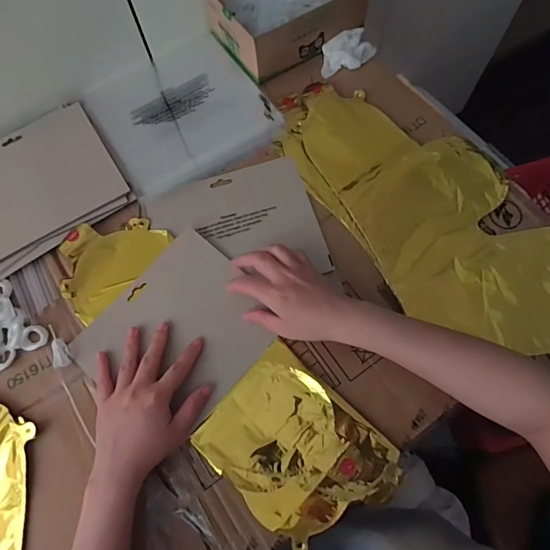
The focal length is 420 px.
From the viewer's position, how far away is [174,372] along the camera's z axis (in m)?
0.432

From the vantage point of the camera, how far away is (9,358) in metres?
0.465

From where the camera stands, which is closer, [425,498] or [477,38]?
[425,498]

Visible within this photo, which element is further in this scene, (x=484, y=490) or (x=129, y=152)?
(x=484, y=490)

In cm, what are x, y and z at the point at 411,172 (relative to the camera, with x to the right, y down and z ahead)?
(16.7, -12.5, 51.6)

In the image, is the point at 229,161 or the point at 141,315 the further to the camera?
the point at 229,161

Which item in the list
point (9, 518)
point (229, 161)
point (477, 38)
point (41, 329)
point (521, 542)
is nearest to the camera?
point (9, 518)

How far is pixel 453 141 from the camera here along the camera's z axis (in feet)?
1.784

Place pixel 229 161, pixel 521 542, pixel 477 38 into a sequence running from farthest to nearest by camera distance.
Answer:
pixel 477 38
pixel 521 542
pixel 229 161

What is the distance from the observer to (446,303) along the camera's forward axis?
1.544 feet

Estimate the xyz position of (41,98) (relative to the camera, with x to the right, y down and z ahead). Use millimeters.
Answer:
(-312, -237, 567)

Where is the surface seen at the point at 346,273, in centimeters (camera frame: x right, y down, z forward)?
(8.2, -0.2, 48.7)

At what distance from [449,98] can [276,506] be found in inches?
57.18

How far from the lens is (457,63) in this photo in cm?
136.8

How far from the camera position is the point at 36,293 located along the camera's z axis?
19.24 inches

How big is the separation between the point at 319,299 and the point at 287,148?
0.743 feet

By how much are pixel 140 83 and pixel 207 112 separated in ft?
0.365

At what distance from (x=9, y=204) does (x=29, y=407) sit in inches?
10.44

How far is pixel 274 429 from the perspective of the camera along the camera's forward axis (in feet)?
1.408

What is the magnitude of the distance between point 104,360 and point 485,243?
449 mm

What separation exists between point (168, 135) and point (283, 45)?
0.627 ft

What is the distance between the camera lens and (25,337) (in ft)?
1.526

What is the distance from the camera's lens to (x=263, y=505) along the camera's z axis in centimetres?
41.3
